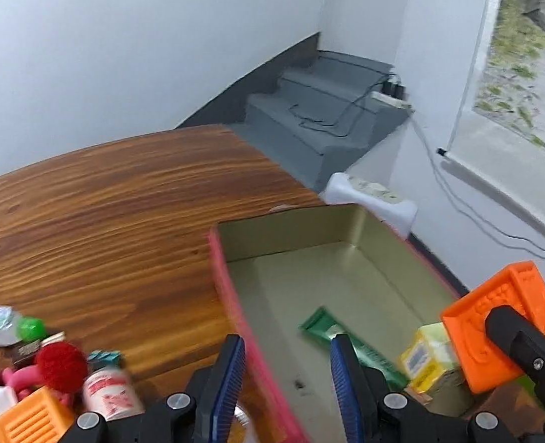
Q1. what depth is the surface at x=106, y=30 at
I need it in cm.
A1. I'd say 126.0 centimeters.

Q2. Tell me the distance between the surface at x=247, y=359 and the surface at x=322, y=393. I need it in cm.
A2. Around 6.4 centimeters, point to point.

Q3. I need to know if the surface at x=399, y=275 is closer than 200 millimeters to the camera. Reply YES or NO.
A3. NO

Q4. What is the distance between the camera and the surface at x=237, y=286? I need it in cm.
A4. The camera is 29.3 centimeters from the surface at x=237, y=286.

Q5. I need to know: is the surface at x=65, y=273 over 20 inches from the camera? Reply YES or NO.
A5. NO

